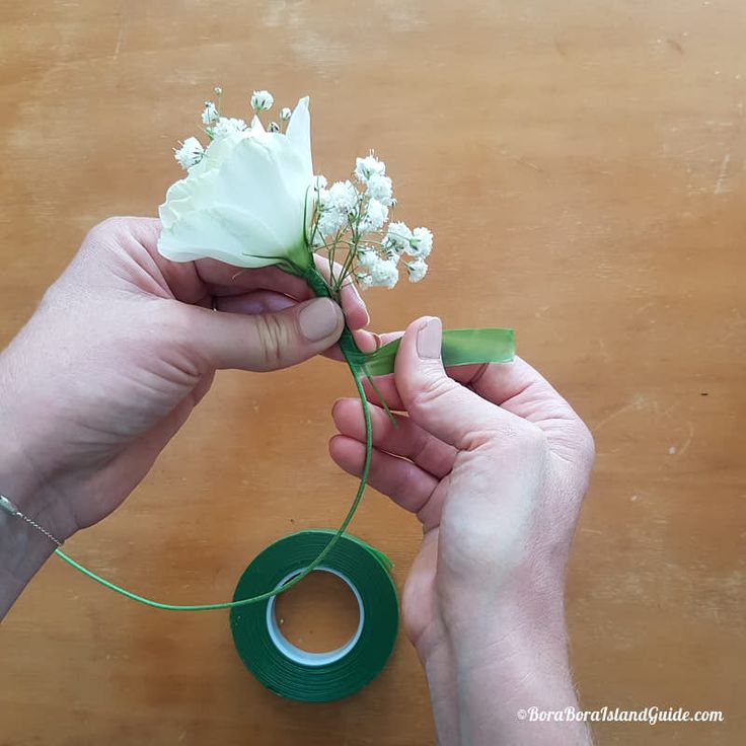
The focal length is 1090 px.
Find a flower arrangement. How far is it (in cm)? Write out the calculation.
Position in the image: (302, 233)
Edge pixels: (205, 103), (395, 424)
Apparent span = sqrt((395 - 205)**2 + (424 - 103)**2) = 373 px
Actual span ~ 13.1 cm
Depth = focal length * actual span / apparent span = 1090 * 13.1 / 373 = 38.3 cm
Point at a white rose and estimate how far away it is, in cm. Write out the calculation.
Position in the image: (245, 199)
Edge pixels: (172, 259), (310, 144)
Apparent span = sqrt((310 - 172)**2 + (259 - 144)**2) = 180 px
Actual span ~ 6.2 cm
Depth = focal length * actual span / apparent span = 1090 * 6.2 / 180 = 37.5 cm
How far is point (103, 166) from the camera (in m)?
0.522
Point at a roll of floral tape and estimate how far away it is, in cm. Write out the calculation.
Position in the image: (303, 663)
Edge pixels: (269, 687), (366, 545)
Apparent span = sqrt((366 - 269)**2 + (687 - 545)**2) = 172 px
Actual span ~ 7.6 cm
Depth = focal length * actual span / apparent span = 1090 * 7.6 / 172 = 48.2 cm
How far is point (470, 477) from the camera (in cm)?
40.3
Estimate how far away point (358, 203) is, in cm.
38.4
